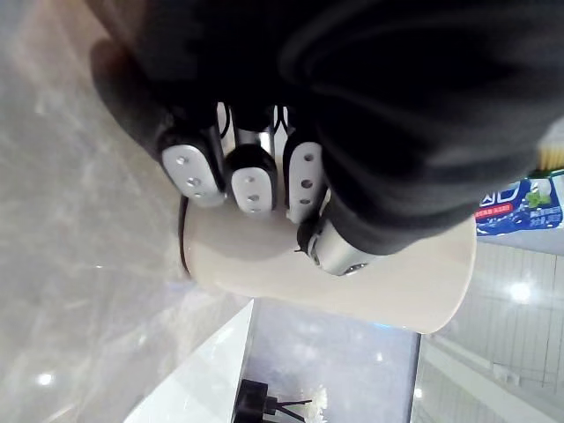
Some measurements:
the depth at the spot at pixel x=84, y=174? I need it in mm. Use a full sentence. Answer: The spot at pixel x=84, y=174 has a depth from the camera of 79 millimeters.
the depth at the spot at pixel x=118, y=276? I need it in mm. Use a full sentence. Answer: The distance from the camera to the spot at pixel x=118, y=276 is 101 millimeters.
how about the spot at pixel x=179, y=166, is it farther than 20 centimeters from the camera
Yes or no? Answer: No.
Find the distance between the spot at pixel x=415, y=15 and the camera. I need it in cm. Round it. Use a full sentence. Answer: The z-distance from the camera to the spot at pixel x=415, y=15 is 4 centimeters.
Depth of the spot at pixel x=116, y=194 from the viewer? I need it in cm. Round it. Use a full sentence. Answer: The distance between the lens and the spot at pixel x=116, y=194 is 9 centimeters.
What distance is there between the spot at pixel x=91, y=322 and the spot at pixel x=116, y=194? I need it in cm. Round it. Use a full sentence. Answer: The straight-line distance between the spot at pixel x=91, y=322 and the spot at pixel x=116, y=194 is 5 centimeters.
